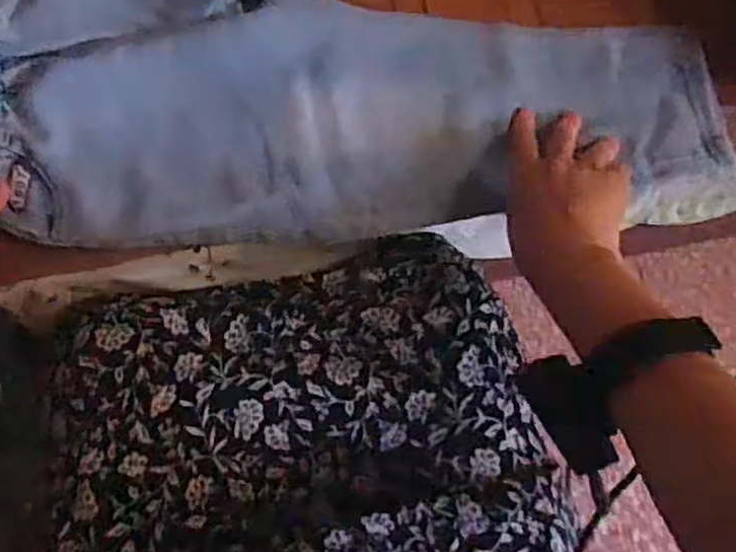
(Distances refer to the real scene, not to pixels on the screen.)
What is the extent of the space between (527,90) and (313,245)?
234mm

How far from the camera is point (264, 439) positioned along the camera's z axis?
51.9 centimetres

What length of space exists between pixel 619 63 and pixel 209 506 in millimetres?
499

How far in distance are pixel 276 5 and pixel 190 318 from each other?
11.10 inches

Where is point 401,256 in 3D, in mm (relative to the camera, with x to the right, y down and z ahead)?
(24, -18, 568)

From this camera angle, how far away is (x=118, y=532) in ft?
1.52

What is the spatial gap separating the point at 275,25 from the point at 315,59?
0.05m

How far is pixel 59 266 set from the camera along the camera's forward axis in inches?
20.61

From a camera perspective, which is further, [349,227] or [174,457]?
[349,227]

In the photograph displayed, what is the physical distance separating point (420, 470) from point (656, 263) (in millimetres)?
638

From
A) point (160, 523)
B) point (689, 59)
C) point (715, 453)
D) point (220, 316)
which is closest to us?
point (715, 453)

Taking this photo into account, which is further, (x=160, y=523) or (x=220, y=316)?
(x=220, y=316)

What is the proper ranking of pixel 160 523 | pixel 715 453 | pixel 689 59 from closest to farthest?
pixel 715 453
pixel 160 523
pixel 689 59

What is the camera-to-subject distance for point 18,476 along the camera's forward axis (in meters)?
0.54

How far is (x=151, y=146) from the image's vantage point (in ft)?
1.77

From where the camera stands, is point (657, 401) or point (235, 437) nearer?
point (657, 401)

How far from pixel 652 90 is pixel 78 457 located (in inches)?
21.65

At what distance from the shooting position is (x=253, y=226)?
54.5cm

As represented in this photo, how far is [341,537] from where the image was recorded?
484 mm

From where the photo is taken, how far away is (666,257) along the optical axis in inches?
40.29

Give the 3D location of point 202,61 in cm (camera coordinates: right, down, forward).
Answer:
(-14.4, -18.6, 56.4)

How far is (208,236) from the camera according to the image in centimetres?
54.1

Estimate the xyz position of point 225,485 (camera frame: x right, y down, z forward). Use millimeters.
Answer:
(-105, 148, 502)
